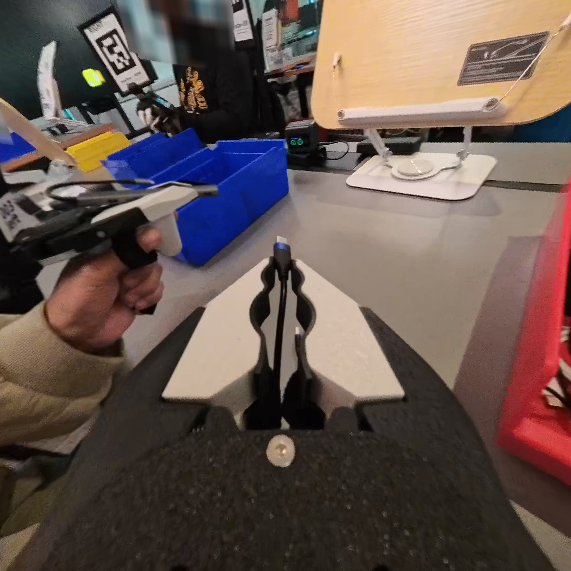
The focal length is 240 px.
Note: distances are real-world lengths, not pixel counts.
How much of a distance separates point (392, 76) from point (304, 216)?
0.232 m

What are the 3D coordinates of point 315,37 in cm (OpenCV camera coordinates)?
(61.6, -511.0, 493.9)

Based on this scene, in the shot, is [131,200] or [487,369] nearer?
[487,369]

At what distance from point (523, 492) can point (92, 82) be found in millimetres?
4251

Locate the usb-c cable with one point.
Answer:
(282,256)

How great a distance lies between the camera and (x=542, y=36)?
25.2 centimetres

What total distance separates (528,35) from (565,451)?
39.6cm

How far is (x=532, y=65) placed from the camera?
260mm

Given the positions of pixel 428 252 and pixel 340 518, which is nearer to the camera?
pixel 340 518

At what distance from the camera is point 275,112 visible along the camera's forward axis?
1292mm

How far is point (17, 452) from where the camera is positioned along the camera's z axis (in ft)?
1.010

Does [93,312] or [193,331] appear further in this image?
[93,312]

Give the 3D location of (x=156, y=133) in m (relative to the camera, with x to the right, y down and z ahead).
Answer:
(-0.520, -0.612, 0.966)

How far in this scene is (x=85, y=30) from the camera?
1245mm

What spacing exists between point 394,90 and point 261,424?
1.508 ft

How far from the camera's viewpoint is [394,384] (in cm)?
6.7

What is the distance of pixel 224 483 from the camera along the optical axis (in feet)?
0.147

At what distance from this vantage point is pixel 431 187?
1.362 feet
